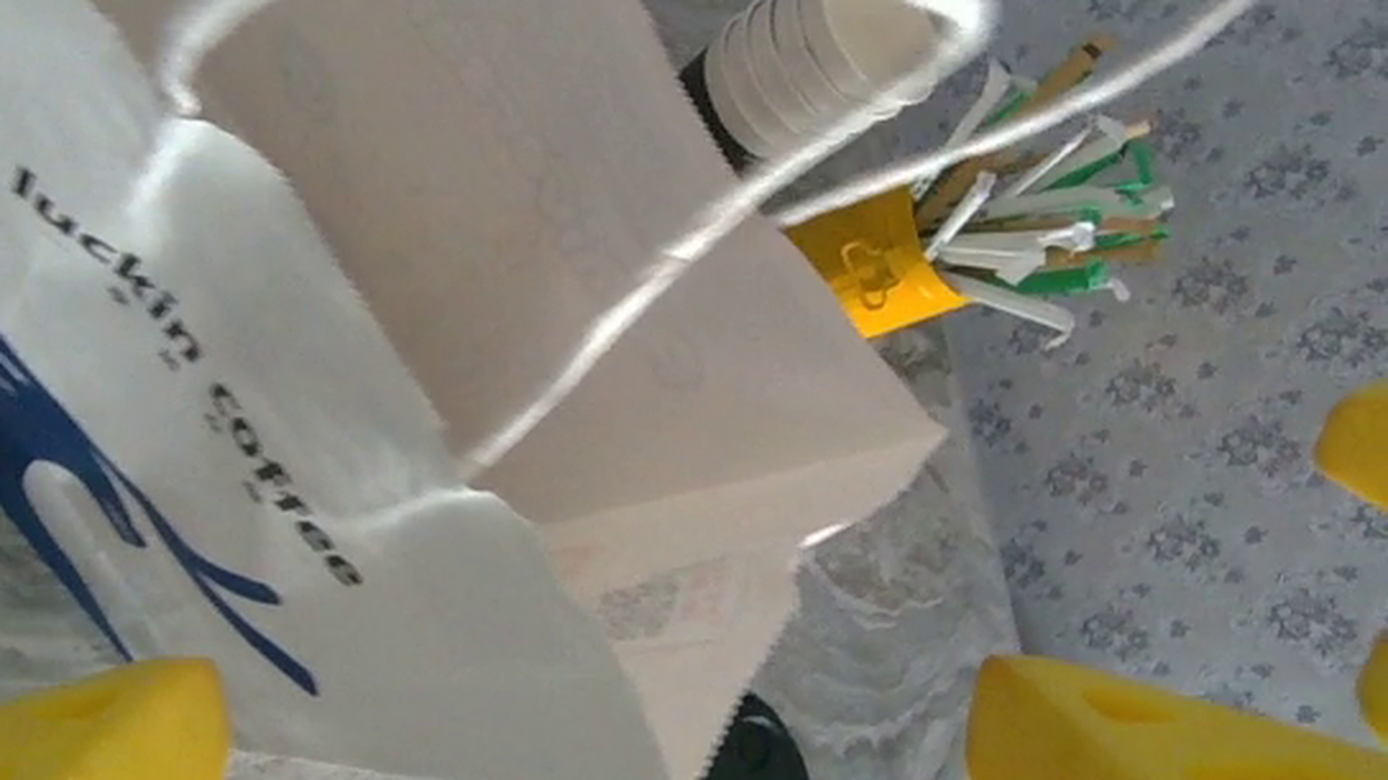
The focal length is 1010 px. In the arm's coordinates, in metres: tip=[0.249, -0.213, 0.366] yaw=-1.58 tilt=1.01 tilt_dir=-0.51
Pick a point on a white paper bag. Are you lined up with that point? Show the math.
White paper bag: pixel (208, 351)
Where the gripper would land, going straight down: (2, 740)
Offset right in the picture: about -0.010 m (measured in the arm's xy plane; from this camera angle, the point appears right of the landing spot)
Offset up in the picture: about 0.071 m
Picture right, in the arm's axes = (cos(yaw), sin(yaw)) = (cos(-1.58), sin(-1.58)) = (-0.009, -1.000)
Picture up, in the arm's axes = (-sin(yaw), cos(yaw)) = (1.000, -0.009)
Move = offset right * picture right + offset up * picture up = -0.010 * (-0.009, -1.000) + 0.071 * (1.000, -0.009) = (0.071, 0.009) m
Goal = tip + move = (0.249, -0.213) + (0.071, 0.009) = (0.320, -0.204) m
Distance to move = sqrt(0.071^2 + 0.009^2) = 0.072 m
Lined up (within 0.02 m)? 0.072 >= 0.02, so no
